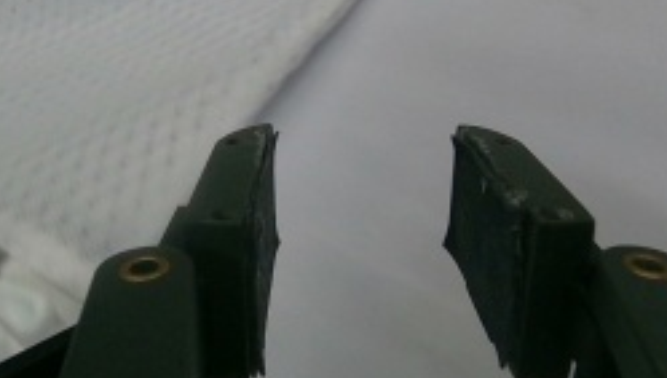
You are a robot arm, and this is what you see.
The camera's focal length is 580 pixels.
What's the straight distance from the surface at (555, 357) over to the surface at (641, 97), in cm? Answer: The actual distance between the surface at (555, 357) and the surface at (641, 97) is close to 11.4 cm.
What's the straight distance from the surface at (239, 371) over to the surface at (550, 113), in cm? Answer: The actual distance between the surface at (239, 371) and the surface at (550, 113) is close to 12.3 cm.
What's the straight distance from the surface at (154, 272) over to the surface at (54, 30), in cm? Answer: The actual distance between the surface at (154, 272) and the surface at (54, 30) is close to 19.1 cm.
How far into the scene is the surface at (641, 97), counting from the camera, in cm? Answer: The surface at (641, 97) has a depth from the camera of 16.3 cm.
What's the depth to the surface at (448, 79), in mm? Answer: The surface at (448, 79) sits 178 mm from the camera.
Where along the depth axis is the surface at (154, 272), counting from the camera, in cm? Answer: The estimated depth of the surface at (154, 272) from the camera is 7.3 cm.
